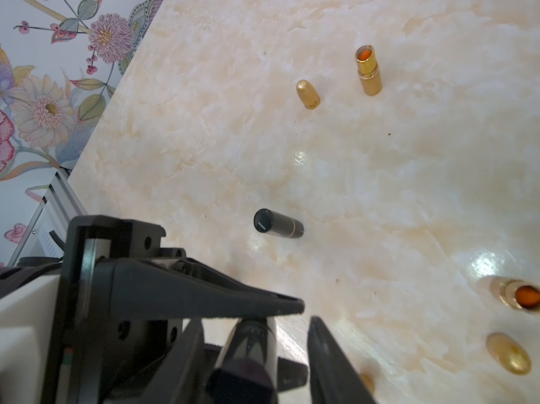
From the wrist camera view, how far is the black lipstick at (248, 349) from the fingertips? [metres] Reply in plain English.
The black lipstick at (248, 349) lies roughly 0.005 m from the fingertips.
